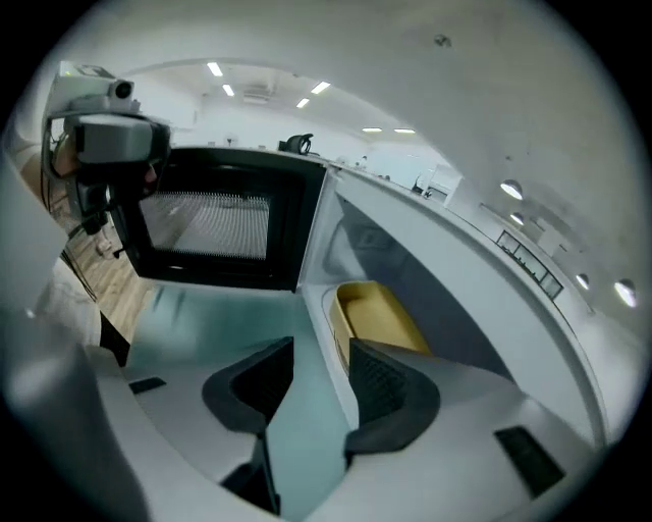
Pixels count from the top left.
Give the depth of the dark-windowed door near (213, 223) relative to the camera. I need it in m.
The dark-windowed door near (213, 223) sits about 0.20 m away.
Give the depth of pixel (318, 299) relative to the camera. I need it in m.
Pixel (318, 299) sits about 0.27 m away.
Give the depth of pixel (252, 127) relative to the camera. I need it in m.
Pixel (252, 127) sits about 4.01 m away.
Give the depth of pixel (381, 154) relative to the camera. I need it in m.
Pixel (381, 154) sits about 4.81 m away.
